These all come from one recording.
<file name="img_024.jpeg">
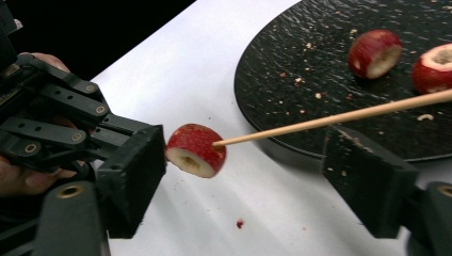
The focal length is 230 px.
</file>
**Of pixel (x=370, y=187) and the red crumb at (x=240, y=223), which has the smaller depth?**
pixel (x=370, y=187)

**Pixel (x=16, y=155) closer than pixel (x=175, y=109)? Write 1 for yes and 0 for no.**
1

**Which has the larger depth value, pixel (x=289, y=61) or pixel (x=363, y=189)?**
pixel (x=289, y=61)

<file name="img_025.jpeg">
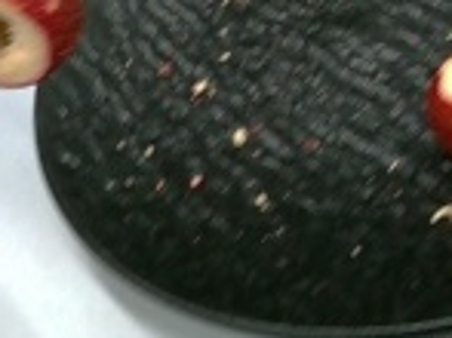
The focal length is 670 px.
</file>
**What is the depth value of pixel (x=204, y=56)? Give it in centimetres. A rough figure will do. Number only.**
22

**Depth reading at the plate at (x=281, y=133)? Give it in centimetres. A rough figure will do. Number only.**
20

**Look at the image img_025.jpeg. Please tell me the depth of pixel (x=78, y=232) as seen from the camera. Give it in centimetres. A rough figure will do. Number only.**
18

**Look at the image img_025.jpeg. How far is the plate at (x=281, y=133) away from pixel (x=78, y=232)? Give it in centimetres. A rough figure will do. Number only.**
6

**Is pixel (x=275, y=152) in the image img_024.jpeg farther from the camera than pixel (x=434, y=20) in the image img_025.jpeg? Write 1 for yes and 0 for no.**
0

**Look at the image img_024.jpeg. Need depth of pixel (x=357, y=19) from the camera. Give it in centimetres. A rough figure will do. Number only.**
21

